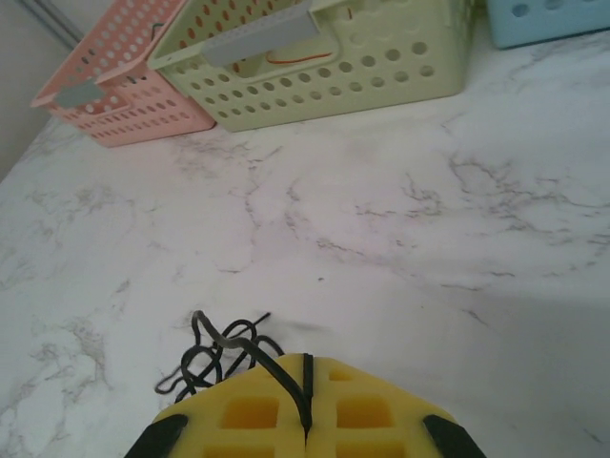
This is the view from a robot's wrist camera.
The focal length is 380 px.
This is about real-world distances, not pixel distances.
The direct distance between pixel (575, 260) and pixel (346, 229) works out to ten centimetres.
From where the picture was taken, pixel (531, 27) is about twenty centimetres away.
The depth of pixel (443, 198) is nineteen centimetres.
